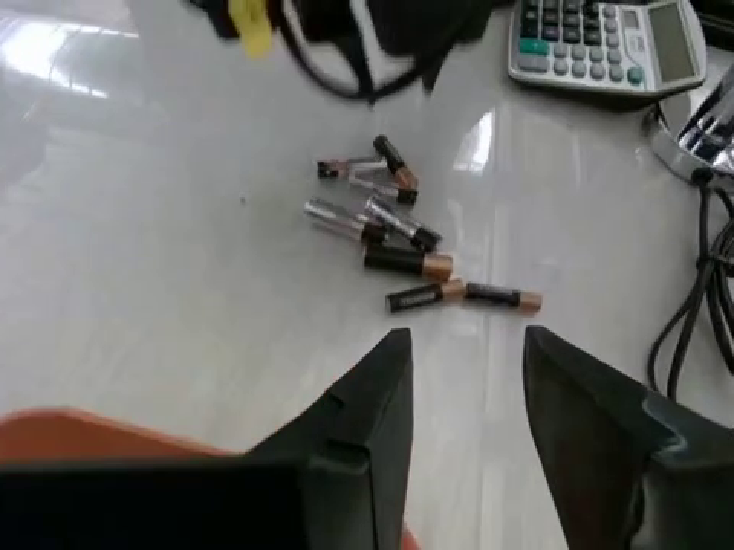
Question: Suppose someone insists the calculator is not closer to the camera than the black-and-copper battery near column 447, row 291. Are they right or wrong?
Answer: right

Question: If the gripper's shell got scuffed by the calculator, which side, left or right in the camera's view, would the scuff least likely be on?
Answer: left

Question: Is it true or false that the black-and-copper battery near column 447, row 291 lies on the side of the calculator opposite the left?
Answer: false

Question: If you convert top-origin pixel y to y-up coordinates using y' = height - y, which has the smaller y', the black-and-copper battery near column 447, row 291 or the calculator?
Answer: the black-and-copper battery

